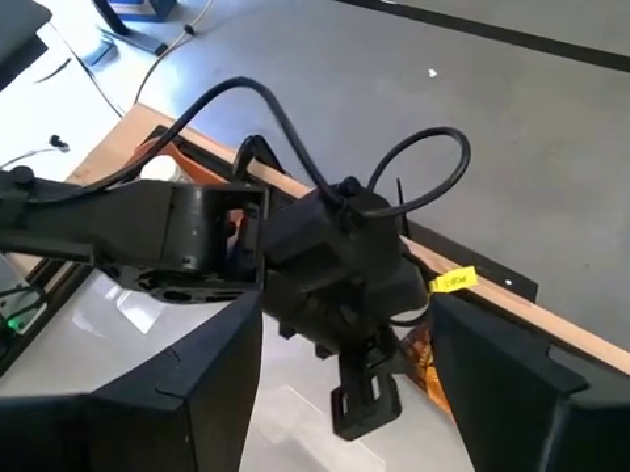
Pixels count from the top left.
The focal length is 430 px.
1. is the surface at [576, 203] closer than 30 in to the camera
Nope
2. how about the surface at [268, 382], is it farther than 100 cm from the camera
Nope
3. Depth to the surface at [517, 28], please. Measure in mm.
1711 mm.
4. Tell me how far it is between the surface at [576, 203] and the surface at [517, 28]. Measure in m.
0.827 m
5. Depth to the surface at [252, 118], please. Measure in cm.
The camera is 183.0 cm from the surface at [252, 118].
